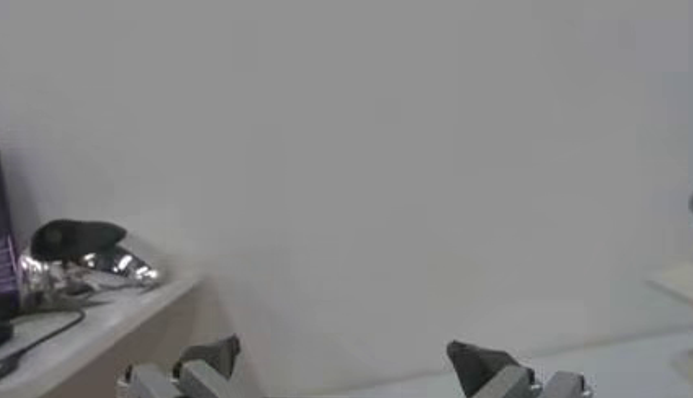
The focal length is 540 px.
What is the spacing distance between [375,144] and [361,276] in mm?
174

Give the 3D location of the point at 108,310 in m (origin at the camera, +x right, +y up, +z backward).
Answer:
(-0.267, -0.125, -0.584)

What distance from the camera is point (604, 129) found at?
0.658 m

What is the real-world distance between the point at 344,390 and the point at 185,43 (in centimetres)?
51.8

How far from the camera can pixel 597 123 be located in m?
0.658

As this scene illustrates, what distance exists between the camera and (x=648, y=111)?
649mm

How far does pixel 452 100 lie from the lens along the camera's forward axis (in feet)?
2.228

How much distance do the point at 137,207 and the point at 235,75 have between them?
0.763 feet

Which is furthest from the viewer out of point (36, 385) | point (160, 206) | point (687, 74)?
point (160, 206)

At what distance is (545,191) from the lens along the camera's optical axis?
0.673 m

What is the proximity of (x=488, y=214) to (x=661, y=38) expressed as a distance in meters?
0.279

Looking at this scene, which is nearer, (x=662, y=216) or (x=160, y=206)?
(x=662, y=216)

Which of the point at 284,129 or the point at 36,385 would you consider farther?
the point at 284,129

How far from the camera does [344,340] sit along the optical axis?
72.3 cm

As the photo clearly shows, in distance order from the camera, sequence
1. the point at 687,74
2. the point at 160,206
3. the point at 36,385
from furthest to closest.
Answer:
the point at 160,206 > the point at 687,74 > the point at 36,385

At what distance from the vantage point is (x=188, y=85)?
726 millimetres

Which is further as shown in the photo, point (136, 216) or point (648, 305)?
point (136, 216)

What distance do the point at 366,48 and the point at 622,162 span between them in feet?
1.114

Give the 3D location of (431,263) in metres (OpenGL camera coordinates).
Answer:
(0.109, -0.084, -0.699)

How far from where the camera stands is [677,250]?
2.161 feet

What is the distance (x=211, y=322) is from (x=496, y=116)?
47.1 cm

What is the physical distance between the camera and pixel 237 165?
2.377ft

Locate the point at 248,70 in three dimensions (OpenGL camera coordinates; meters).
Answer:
(-0.130, 0.168, -0.713)
